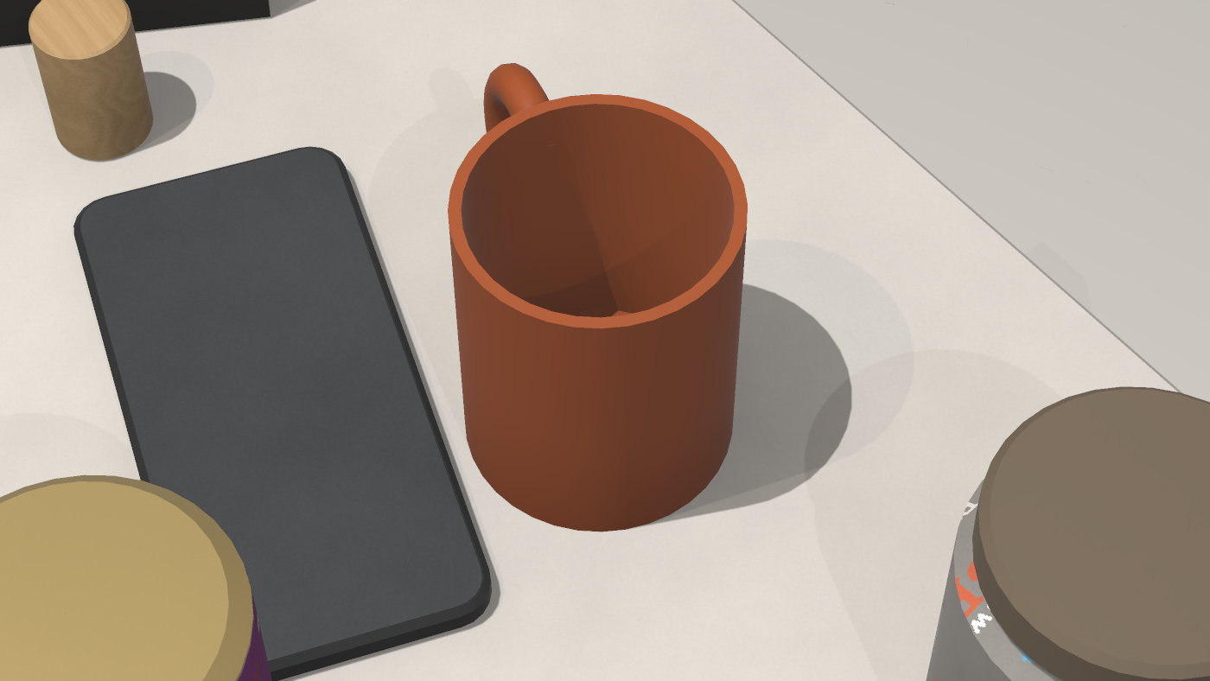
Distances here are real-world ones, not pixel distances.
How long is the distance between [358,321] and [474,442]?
0.161 feet

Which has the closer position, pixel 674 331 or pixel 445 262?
pixel 674 331

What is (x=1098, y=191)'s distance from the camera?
1691 millimetres

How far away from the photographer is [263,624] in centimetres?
60.0

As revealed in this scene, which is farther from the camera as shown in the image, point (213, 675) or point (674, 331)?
point (674, 331)

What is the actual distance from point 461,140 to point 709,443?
0.130 metres

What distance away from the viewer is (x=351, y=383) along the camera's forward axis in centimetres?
64.0

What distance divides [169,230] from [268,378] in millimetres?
55

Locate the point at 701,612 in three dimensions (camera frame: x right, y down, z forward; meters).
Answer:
(0.023, 0.065, 0.611)

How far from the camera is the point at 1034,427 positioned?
1.716 ft

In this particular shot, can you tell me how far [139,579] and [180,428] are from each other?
0.523 ft

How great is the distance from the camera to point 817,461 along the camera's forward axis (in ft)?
2.086

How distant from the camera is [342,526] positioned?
61.5 cm

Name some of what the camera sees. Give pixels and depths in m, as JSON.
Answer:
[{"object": "phone", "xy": [285, 402], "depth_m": 0.636}, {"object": "cylinder", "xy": [92, 76], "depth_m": 0.665}]

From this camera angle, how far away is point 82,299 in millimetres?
665

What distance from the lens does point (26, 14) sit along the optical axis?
0.707 meters

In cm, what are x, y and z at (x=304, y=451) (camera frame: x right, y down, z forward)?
(-7.3, 2.7, 62.8)

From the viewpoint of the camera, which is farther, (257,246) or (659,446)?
(257,246)
